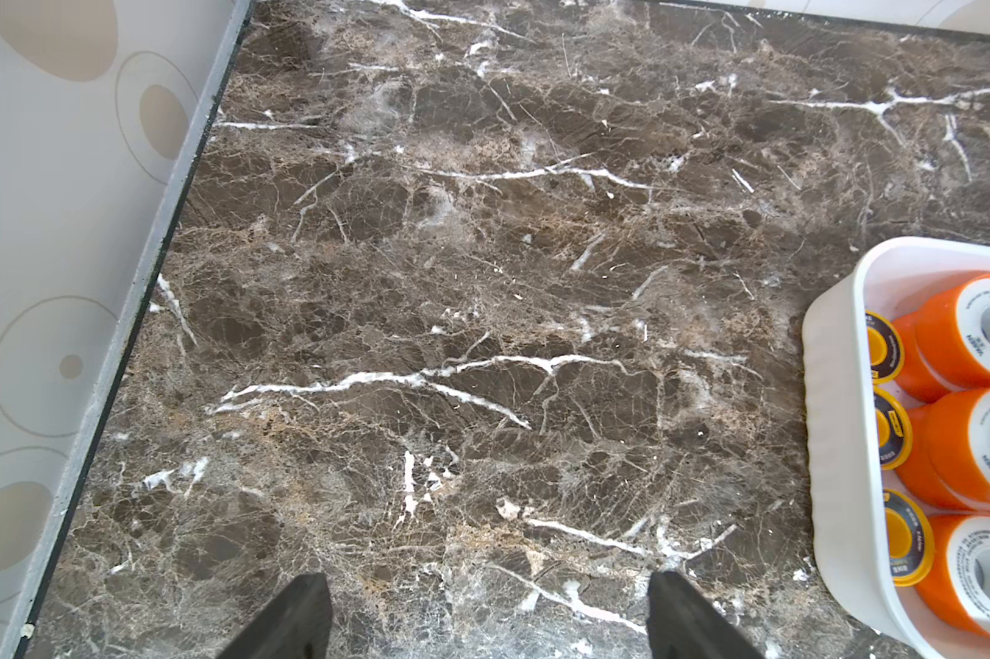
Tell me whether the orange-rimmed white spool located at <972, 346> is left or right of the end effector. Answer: Right
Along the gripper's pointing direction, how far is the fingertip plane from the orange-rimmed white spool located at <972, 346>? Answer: About 181 mm
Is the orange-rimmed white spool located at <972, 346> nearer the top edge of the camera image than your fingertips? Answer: Yes
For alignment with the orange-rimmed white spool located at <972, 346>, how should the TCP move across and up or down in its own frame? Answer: 320 mm to the right and 26 mm down
